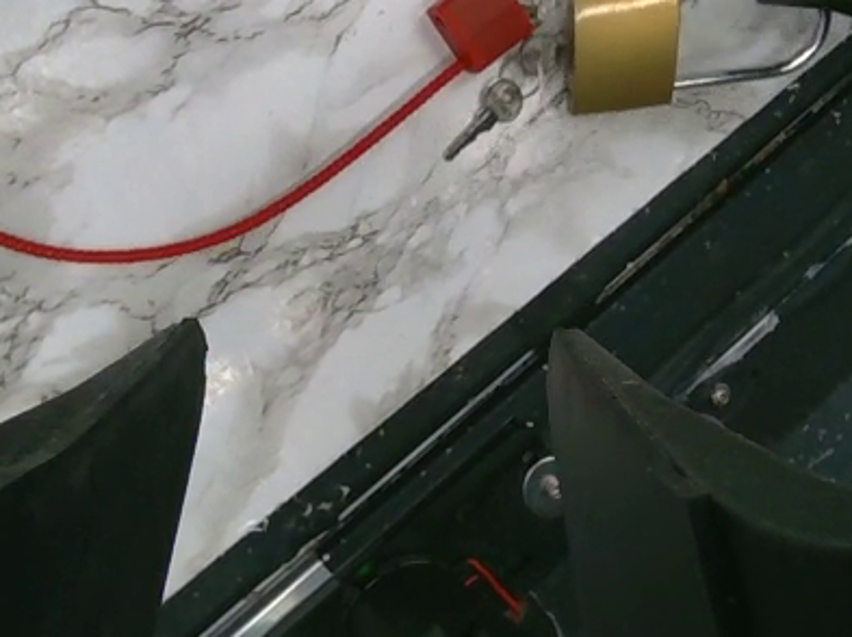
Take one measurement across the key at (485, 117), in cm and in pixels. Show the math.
Physical size ≈ 4.6 cm
Edges: (444, 158), (517, 86)
Apparent size = √((517 - 444)² + (158 - 86)²) = 103 px
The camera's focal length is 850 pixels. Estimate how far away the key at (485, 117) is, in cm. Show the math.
Distance from the camera = focal length × physical size / apparent size = 850 × 4.6 / 103 = 38.0 cm
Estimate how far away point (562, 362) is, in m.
0.14
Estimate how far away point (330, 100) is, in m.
0.35
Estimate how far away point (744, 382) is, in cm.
42.8
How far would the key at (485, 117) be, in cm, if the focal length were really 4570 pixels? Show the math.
Distance from the camera = focal length × physical size / apparent size = 4570 × 4.6 / 103 = 204.1 cm
